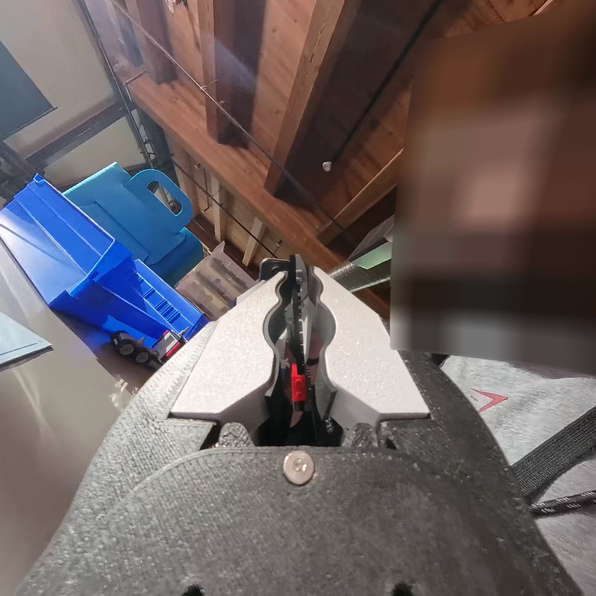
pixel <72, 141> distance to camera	393.1 centimeters.
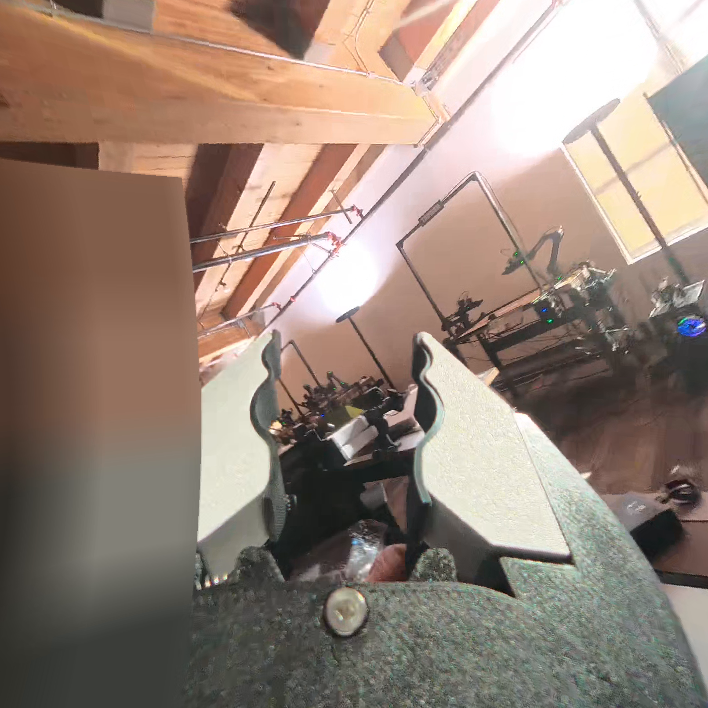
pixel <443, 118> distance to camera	347.2 centimeters.
